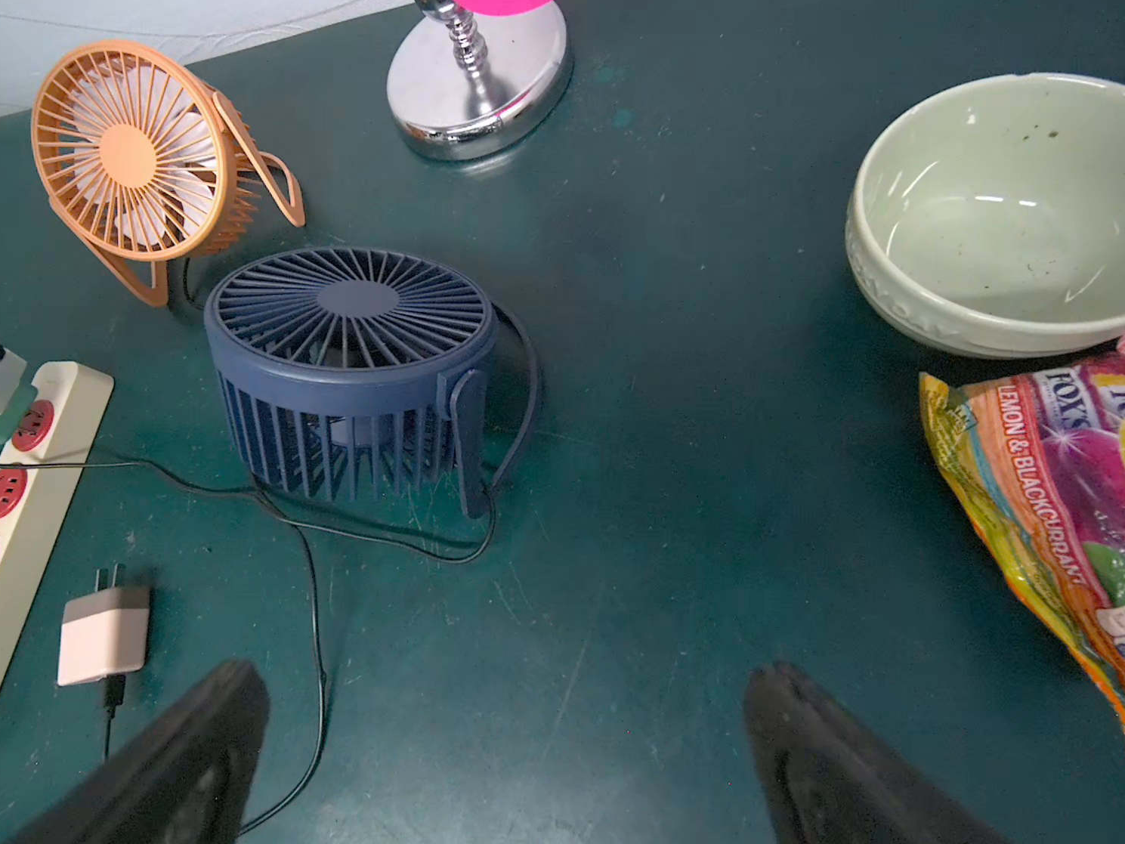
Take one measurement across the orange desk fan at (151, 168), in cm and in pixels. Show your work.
True size ≈ 14.0 cm
Edges: (76, 234), (229, 101)
Apparent size = sqrt((229 - 76)^2 + (234 - 101)^2) = 203 px
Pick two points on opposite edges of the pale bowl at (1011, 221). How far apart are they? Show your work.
True size ≈ 11.9 cm
Edges: (1024, 75), (1024, 357)
Apparent size = 357 - 75 = 282 px
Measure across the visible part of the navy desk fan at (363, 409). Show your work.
True size ≈ 12.9 cm
Edges: (353, 497), (384, 250)
Apparent size = sqrt((384 - 353)^2 + (497 - 250)^2) = 249 px
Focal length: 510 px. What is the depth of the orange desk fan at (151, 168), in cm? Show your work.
Distance = focal length * true size / apparent size = 510 * 14.0 / 203 = 35.2 cm
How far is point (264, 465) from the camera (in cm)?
21.9
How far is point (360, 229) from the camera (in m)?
0.393
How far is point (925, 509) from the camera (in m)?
0.228
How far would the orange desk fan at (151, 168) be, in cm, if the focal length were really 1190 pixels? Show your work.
Distance = focal length * true size / apparent size = 1190 * 14.0 / 203 = 82.1 cm
